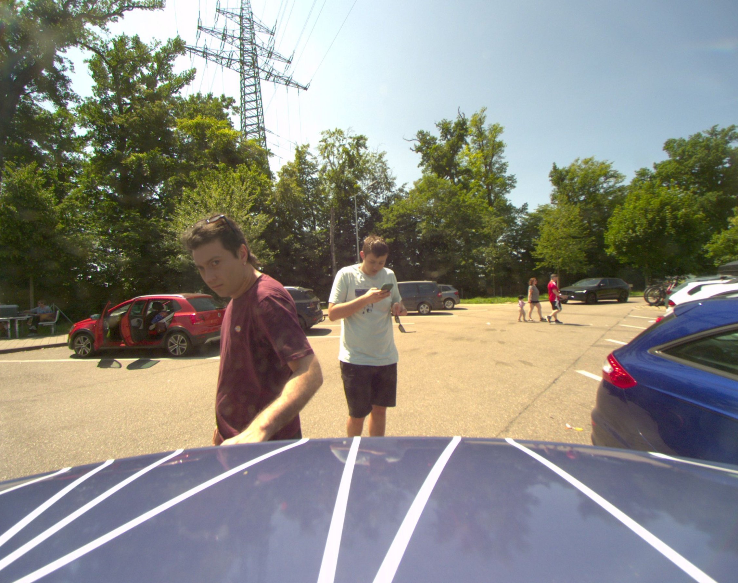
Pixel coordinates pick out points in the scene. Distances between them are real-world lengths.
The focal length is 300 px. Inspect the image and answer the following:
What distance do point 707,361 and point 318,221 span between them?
29.4 meters

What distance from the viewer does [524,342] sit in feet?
27.4

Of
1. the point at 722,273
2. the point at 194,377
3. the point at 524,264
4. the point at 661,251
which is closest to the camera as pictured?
the point at 194,377

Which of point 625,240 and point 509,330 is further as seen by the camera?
point 625,240

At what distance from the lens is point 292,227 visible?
79.5ft

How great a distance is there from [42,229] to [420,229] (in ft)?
79.1

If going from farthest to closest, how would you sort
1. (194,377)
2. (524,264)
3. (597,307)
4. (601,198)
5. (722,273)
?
(601,198), (524,264), (597,307), (722,273), (194,377)

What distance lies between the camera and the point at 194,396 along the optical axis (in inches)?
39.1

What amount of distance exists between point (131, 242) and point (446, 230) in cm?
2427

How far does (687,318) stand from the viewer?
3.88 metres

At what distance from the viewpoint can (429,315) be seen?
1557 centimetres

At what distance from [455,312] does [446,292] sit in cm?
131

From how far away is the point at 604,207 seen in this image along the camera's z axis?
1549 inches

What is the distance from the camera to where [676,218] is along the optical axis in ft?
80.2

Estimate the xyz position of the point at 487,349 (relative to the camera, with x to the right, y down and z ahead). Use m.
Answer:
(2.90, 1.43, 7.40)

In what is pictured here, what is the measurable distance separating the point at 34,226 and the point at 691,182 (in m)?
74.2

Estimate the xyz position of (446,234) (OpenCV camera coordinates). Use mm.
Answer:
(7131, -5285, 27689)

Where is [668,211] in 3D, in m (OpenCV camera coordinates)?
(23.92, -6.43, 24.64)

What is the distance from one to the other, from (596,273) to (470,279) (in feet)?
59.2

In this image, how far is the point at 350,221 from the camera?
101 feet

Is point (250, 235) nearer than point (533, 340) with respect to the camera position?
No

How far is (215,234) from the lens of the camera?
1443 cm
